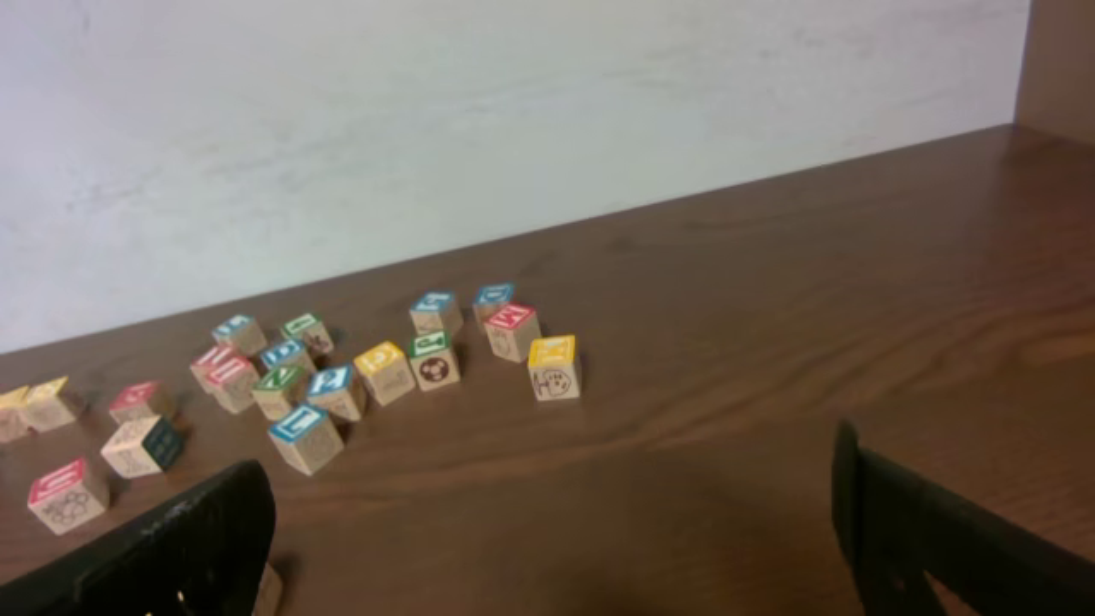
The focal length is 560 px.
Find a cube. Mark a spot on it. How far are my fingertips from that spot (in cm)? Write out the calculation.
Where the fingertips would meet: at (541, 509), depth ~ 9.5 cm
Cube: at (382, 365), depth ~ 39.5 cm
Forward = object depth - fingertip depth = 39.5 - 9.5 = 30.0 cm
Right of the fingertips ~ -11.4 cm
Down from the fingertips ~ 0.8 cm
Total distance = sqrt(forward**2 + right**2 + down**2) = sqrt(30.0**2 + (-11.4)**2 + 0.8**2) = 32.1 cm
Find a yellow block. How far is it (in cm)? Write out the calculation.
Pixel: (553, 349)
Opposite edges: (531, 353), (576, 348)
Apparent size = sqrt((576 - 531)**2 + (353 - 348)**2) = 45 px
Real size ~ 3.0 cm
Distance from the camera = focal length * real size / apparent size = 560 * 3.0 / 45 = 37.3 cm
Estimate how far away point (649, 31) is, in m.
0.535
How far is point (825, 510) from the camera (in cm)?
26.3
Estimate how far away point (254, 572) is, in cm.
8.6
